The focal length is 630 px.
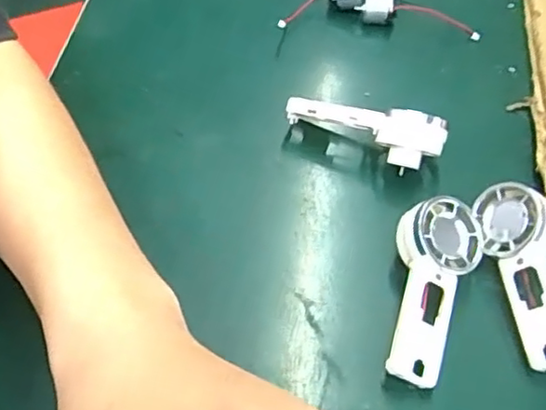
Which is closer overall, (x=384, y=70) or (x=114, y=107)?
(x=114, y=107)

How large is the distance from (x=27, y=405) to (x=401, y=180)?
24.0 cm

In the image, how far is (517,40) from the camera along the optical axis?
44.8 cm

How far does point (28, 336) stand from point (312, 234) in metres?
0.154

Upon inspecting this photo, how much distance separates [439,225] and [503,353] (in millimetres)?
68

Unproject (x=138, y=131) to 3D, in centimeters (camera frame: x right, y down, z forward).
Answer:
(-8.2, -4.4, 37.9)

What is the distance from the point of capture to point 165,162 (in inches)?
14.60

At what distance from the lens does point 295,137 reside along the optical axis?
0.400 m

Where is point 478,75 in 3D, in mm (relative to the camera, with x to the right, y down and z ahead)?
(137, -86, 426)

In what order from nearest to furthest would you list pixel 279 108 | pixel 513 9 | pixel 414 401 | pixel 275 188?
pixel 414 401 → pixel 275 188 → pixel 279 108 → pixel 513 9

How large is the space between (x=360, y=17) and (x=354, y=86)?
0.215ft

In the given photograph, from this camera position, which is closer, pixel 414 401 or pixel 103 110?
pixel 414 401

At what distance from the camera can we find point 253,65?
42.1cm

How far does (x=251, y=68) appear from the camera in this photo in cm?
41.9

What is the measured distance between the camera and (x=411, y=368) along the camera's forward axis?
0.934ft

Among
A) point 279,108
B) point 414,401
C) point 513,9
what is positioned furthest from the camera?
point 513,9

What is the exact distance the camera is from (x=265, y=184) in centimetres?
36.6

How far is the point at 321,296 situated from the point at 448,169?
11.9 cm

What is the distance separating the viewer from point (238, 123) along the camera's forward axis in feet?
1.292

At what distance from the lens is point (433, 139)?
0.350 meters

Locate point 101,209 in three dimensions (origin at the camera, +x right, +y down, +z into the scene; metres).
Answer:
(-0.075, 0.002, 0.272)

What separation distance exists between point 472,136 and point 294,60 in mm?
129

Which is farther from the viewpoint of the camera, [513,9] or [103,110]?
[513,9]
